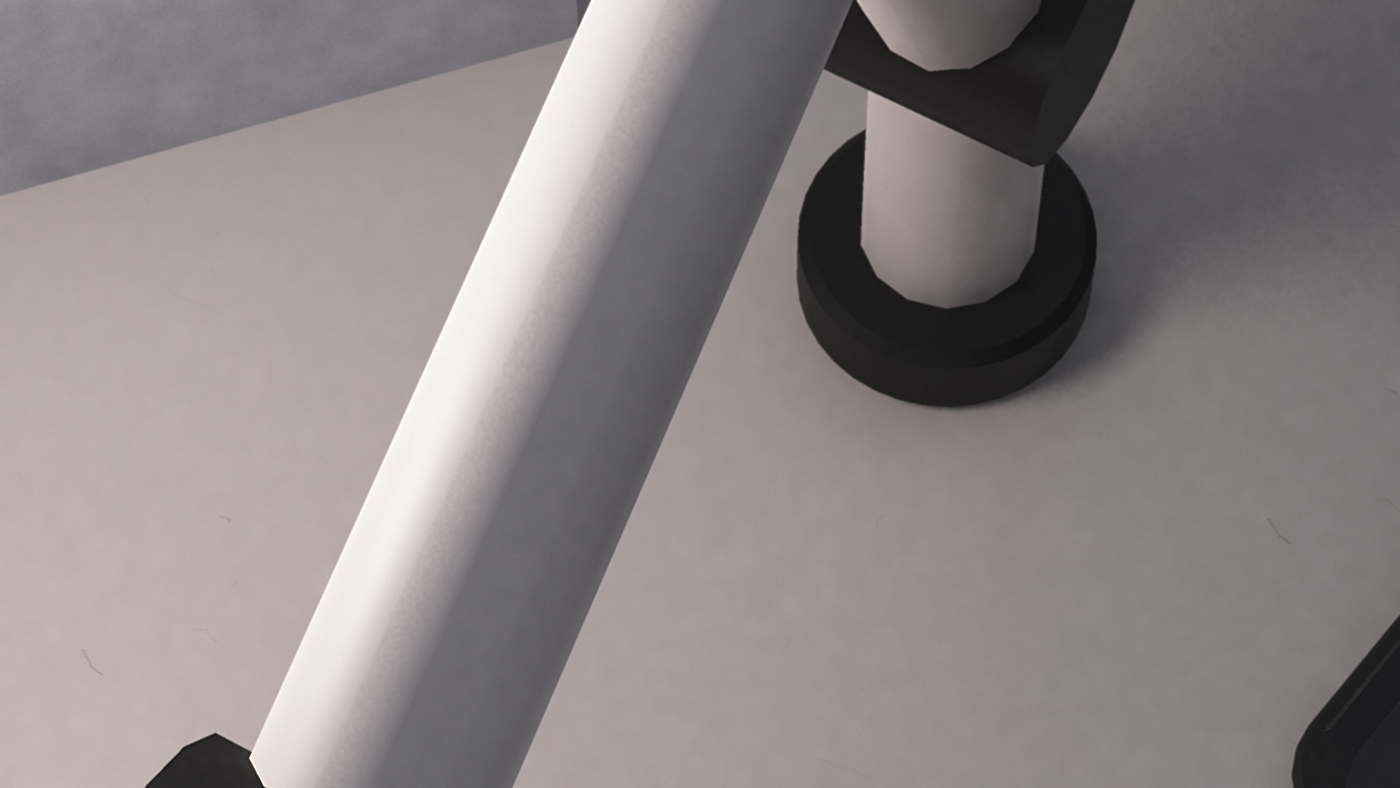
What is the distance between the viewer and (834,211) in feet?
4.764

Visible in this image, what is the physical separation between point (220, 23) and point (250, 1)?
14 millimetres

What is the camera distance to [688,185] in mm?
1010

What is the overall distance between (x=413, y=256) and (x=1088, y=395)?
0.774ft

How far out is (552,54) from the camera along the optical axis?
152.3 centimetres

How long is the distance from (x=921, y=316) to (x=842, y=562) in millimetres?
86

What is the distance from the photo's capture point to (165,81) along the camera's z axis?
1469mm

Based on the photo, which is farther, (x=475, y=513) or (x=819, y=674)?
(x=819, y=674)

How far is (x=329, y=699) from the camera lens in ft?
3.195

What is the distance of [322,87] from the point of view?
1.503 meters

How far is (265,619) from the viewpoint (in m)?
1.422

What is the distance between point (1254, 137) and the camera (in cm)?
150.5

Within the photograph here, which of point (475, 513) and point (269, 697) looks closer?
point (475, 513)

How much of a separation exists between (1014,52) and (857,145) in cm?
18.8

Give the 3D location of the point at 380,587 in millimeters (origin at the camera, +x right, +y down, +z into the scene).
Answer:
(-72, 44, 981)

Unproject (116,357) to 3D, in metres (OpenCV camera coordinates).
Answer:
(-0.198, -0.012, 1.468)

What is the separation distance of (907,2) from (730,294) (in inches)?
11.02

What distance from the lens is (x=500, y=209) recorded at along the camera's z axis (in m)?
1.021

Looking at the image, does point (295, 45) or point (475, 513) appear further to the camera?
point (295, 45)

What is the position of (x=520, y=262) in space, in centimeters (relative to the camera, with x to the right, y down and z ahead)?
(-4.2, -3.1, 100.5)

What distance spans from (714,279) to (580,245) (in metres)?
0.036
